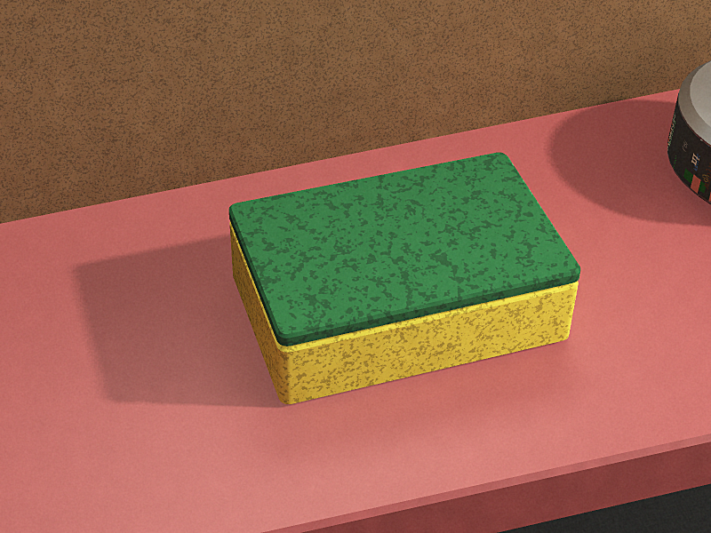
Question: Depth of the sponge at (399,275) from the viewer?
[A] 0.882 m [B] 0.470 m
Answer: B

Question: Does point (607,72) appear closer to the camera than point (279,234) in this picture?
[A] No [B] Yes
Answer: A

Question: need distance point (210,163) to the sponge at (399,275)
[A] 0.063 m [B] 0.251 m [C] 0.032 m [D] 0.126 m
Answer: D

